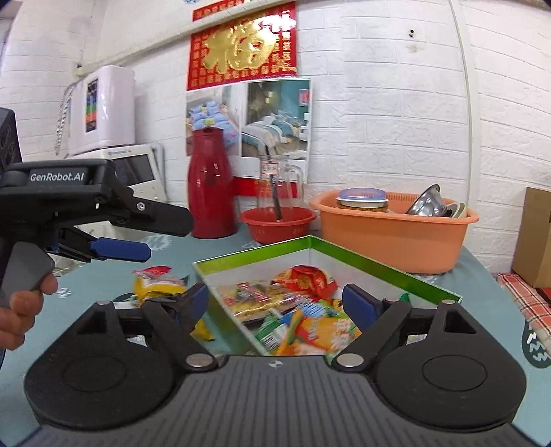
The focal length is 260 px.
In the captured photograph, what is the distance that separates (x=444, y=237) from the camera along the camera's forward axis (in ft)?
1.197

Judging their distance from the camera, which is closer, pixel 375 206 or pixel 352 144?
pixel 375 206

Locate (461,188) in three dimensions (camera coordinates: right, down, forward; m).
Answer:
(0.487, -0.095, 0.547)

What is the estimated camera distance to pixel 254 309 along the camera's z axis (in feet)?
0.947

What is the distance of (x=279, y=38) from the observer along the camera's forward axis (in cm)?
58.2

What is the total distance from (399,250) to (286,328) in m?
0.259

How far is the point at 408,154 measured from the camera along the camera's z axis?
578 millimetres

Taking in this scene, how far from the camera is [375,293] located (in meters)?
0.329

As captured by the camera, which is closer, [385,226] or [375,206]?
[385,226]

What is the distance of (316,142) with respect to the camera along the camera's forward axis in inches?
25.47

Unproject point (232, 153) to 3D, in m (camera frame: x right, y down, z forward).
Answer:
(-0.130, -0.203, 0.708)

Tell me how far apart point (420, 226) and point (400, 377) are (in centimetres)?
38.2

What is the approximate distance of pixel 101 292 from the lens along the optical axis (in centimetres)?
36.8

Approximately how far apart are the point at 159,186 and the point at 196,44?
1.642ft

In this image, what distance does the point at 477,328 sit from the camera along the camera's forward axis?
59 mm

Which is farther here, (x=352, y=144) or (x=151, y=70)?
(x=151, y=70)

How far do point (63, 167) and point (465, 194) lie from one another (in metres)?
0.756

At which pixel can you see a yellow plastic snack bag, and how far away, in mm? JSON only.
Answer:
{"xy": [155, 285], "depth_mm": 275}
